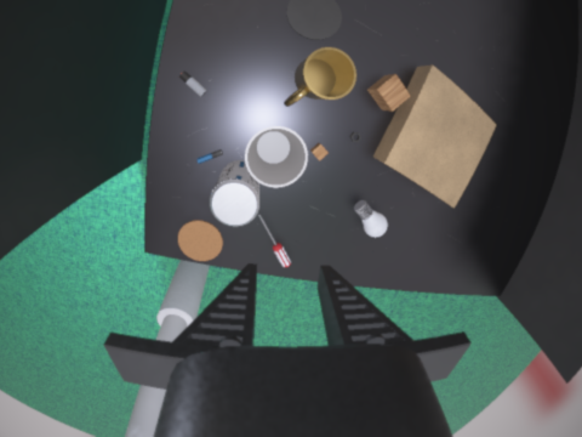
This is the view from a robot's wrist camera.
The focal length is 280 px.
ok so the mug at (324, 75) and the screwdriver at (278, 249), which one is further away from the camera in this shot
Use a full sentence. Of the mug at (324, 75) and the screwdriver at (278, 249), the one with the larger depth is the screwdriver.
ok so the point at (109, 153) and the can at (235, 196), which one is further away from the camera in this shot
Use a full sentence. Of the point at (109, 153) and the can at (235, 196), the one with the larger depth is the point at (109, 153).
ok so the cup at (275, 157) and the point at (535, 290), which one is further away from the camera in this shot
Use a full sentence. Of the cup at (275, 157) and the point at (535, 290), the one with the larger depth is the point at (535, 290).
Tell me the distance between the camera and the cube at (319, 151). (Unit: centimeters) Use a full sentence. Measured from the camera, the cube at (319, 151) is 43.8 cm away.
